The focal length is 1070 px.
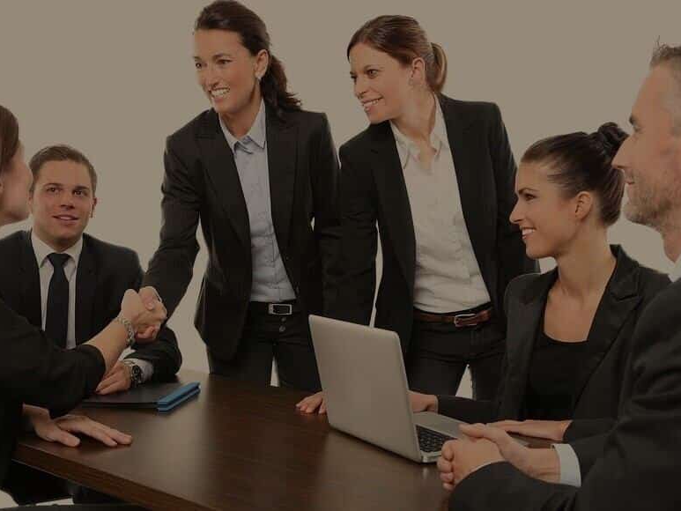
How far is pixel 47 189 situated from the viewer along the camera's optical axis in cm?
357

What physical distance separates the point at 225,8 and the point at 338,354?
151cm

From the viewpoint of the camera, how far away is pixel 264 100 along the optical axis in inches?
146

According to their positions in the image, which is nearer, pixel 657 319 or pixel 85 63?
pixel 657 319

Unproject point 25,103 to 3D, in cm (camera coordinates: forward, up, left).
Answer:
(556, 79, 164)

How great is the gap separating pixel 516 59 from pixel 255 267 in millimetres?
2144

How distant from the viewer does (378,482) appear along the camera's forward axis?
2.15 m

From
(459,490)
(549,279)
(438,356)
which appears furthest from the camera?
(438,356)

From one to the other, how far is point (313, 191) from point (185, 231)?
0.46 m

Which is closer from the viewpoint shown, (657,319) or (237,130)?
(657,319)

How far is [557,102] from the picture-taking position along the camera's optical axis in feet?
17.0

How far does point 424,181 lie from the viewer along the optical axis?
137 inches

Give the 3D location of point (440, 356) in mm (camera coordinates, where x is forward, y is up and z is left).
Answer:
(3467, -325, -324)

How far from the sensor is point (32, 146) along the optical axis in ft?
18.1

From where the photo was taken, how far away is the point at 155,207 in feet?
18.8

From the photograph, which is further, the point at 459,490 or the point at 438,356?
the point at 438,356

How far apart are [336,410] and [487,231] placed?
1119mm

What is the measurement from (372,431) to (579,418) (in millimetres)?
537

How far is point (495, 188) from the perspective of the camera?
11.5 feet

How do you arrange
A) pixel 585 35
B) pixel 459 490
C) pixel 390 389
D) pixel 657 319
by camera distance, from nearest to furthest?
pixel 657 319
pixel 459 490
pixel 390 389
pixel 585 35

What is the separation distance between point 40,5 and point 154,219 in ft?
4.12

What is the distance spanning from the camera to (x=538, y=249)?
2.85 meters

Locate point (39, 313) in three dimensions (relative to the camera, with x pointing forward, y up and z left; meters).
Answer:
(3.47, -0.19, 0.98)
